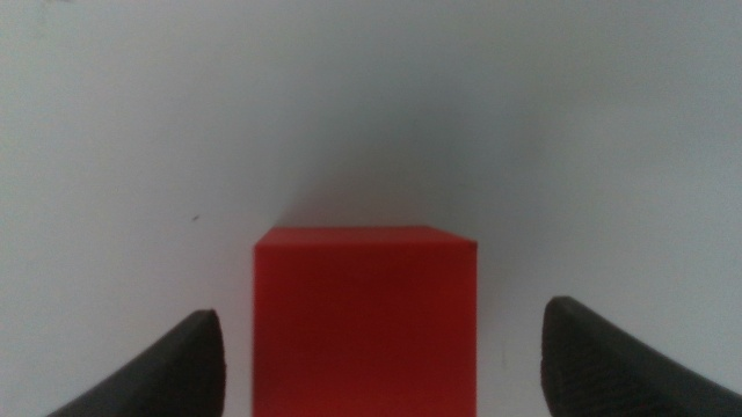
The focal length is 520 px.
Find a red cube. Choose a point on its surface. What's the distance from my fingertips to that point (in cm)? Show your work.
Where the fingertips would meet: at (393, 337), depth ≈ 11.9 cm
Red cube: at (364, 319), depth ≈ 11.9 cm
Forward = object depth - fingertip depth = 11.9 - 11.9 = 0.0 cm
Right of the fingertips ≈ -0.6 cm
Down from the fingertips ≈ -0.4 cm
Total distance = √(forward² + right² + down²) = √(0.0² + (-0.6)² + (-0.4)²) = 0.7 cm
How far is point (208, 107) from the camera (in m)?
0.167
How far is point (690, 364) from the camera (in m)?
0.180
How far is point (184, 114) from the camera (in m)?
0.166
